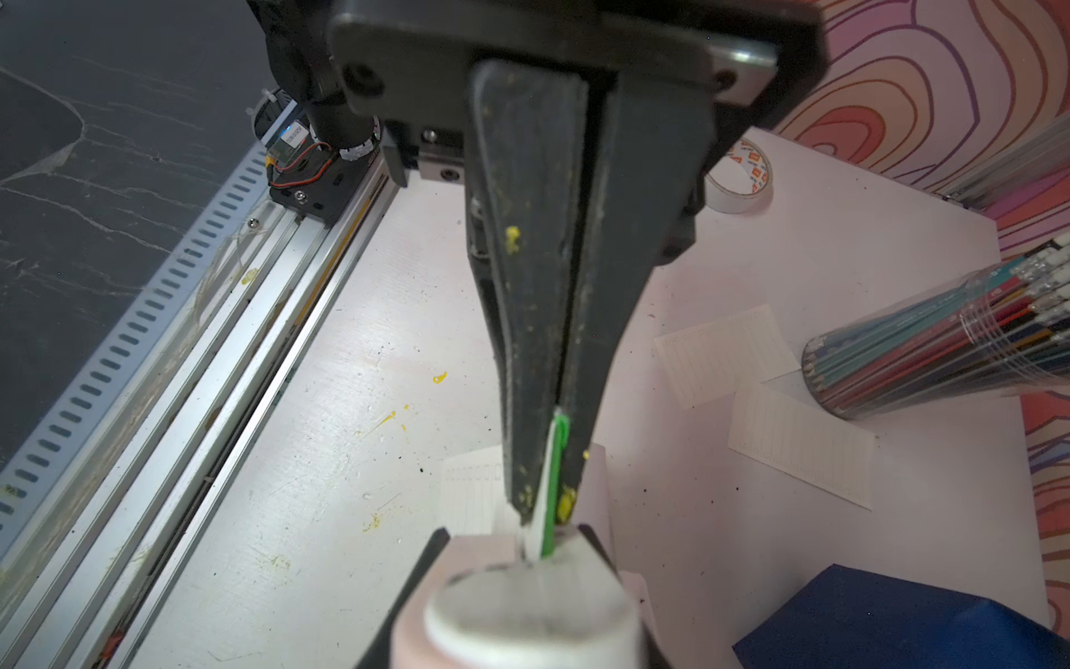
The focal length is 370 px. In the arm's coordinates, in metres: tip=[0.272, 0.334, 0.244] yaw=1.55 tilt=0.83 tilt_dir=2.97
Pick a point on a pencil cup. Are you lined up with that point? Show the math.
Pencil cup: at (927, 354)
Going straight down, the gripper lands at: (474, 502)
Offset right in the picture ≈ 0.331 m
Offset up in the picture ≈ 0.102 m
Picture right, in the arm's axes = (cos(yaw), sin(yaw)) = (cos(1.55), sin(1.55)) = (0.021, 1.000)
Picture up, in the arm's axes = (-sin(yaw), cos(yaw)) = (-1.000, 0.021)
Move = offset right × picture right + offset up × picture up = 0.331 × (0.021, 1.000) + 0.102 × (-1.000, 0.021) = (-0.095, 0.333) m
New position = tip + move = (0.272, 0.334) + (-0.095, 0.333) = (0.177, 0.667) m
Length of the move = √((-0.095)² + 0.333²) = 0.346 m
Lined up (within 0.02 m)? 0.346 ≥ 0.02, so no
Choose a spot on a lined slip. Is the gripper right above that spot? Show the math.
Lined slip: at (711, 356)
Going straight down, the gripper lands at: (474, 502)
Offset right in the picture ≈ 0.233 m
Offset up in the picture ≈ 0.129 m
Picture right, in the arm's axes = (cos(yaw), sin(yaw)) = (cos(1.55), sin(1.55)) = (0.021, 1.000)
Picture up, in the arm's axes = (-sin(yaw), cos(yaw)) = (-1.000, 0.021)
Move = offset right × picture right + offset up × picture up = 0.233 × (0.021, 1.000) + 0.129 × (-1.000, 0.021) = (-0.124, 0.236) m
New position = tip + move = (0.272, 0.334) + (-0.124, 0.236) = (0.148, 0.570) m
Length of the move = √((-0.124)² + 0.236²) = 0.267 m
Lined up (within 0.02 m)? 0.267 ≥ 0.02, so no
